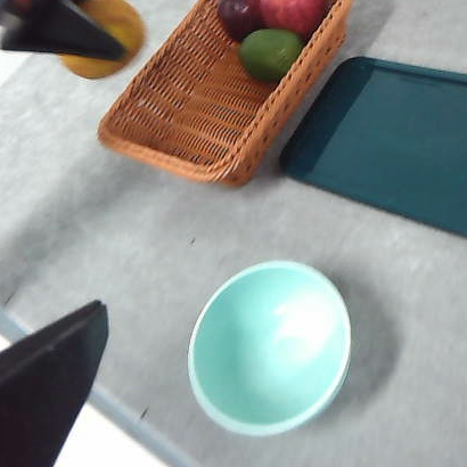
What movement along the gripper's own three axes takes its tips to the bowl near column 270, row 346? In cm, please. About 2.1 centimeters left, 19.4 centimeters down and 23.7 centimeters forward.
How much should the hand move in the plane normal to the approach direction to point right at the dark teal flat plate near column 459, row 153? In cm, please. The sideways and vertical offset from the gripper's axis to the dark teal flat plate near column 459, row 153 is 14.3 centimeters right and 5.9 centimeters down.
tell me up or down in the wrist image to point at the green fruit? Needs to go up.
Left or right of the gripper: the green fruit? From what I can see, left.
